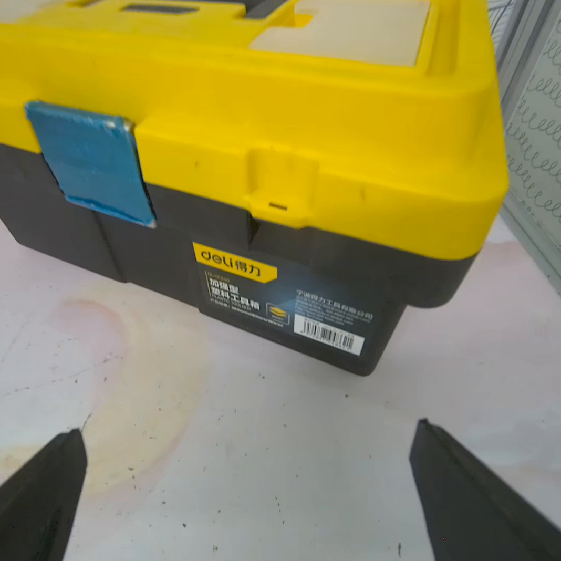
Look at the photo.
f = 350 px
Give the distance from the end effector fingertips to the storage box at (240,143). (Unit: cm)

10.2 centimeters

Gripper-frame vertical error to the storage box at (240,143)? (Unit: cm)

up: 5.9 centimeters

